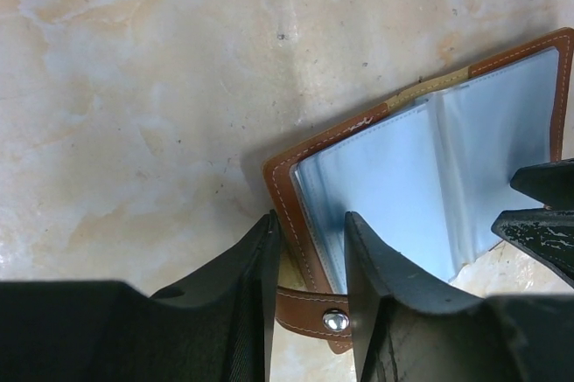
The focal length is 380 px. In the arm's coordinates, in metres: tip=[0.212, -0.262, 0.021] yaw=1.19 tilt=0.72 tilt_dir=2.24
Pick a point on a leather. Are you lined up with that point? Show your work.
Leather: at (303, 307)
Spot straight below the gripper: (310, 221)
Offset right in the picture ≈ -0.009 m
Offset up in the picture ≈ -0.029 m
Picture right, in the arm's axes = (cos(yaw), sin(yaw)) = (cos(1.19), sin(1.19)) = (0.372, 0.928)
Picture up, in the arm's axes = (-sin(yaw), cos(yaw)) = (-0.928, 0.372)
Move = offset right × picture right + offset up × picture up = -0.009 × (0.372, 0.928) + (-0.029) × (-0.928, 0.372) = (0.024, -0.019) m
Target = tip + move = (0.212, -0.262) + (0.024, -0.019) = (0.236, -0.281) m
Distance to move = √(0.024² + (-0.019)²) = 0.031 m
Lined up (within 0.02 m)? 0.031 ≥ 0.02, so no
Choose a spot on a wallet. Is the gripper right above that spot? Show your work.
Wallet: at (414, 165)
Spot straight below the gripper: (310, 221)
Offset right in the picture ≈ 0.048 m
Offset up in the picture ≈ 0.018 m
Picture right, in the arm's axes = (cos(yaw), sin(yaw)) = (cos(1.19), sin(1.19)) = (0.372, 0.928)
Picture up, in the arm's axes = (-sin(yaw), cos(yaw)) = (-0.928, 0.372)
Move = offset right × picture right + offset up × picture up = 0.048 × (0.372, 0.928) + 0.018 × (-0.928, 0.372) = (0.001, 0.051) m
Target = tip + move = (0.212, -0.262) + (0.001, 0.051) = (0.213, -0.211) m
Distance to move = √(0.001² + 0.051²) = 0.051 m
Lined up (within 0.02 m)? 0.051 ≥ 0.02, so no
